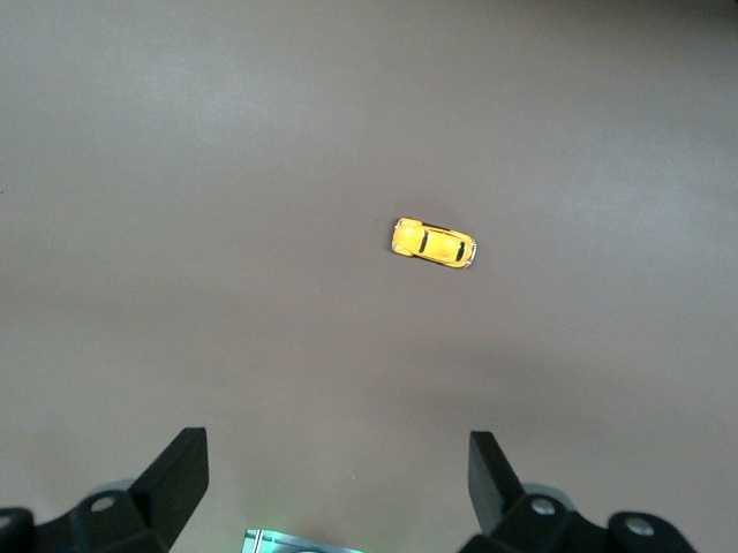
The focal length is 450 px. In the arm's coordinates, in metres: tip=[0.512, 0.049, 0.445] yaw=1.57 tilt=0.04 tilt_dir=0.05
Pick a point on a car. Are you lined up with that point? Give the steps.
Car: pixel (434, 242)
Going straight down, the gripper lands at: (360, 272)
Error right in the image ≈ 0.096 m
Error up in the image ≈ 0.042 m
Image right, in the arm's axes = (cos(yaw), sin(yaw)) = (cos(1.57), sin(1.57)) = (0.001, 1.000)
Image up, in the arm's axes = (-sin(yaw), cos(yaw)) = (-1.000, 0.001)
Move = error right × image right + error up × image up = 0.096 × (0.001, 1.000) + 0.042 × (-1.000, 0.001) = (-0.042, 0.096) m
Goal = tip + move = (0.512, 0.049) + (-0.042, 0.096) = (0.470, 0.145) m
Length of the move = √((-0.042)² + 0.096²) = 0.105 m
Lined up (within 0.02 m)? 0.105 ≥ 0.02, so no
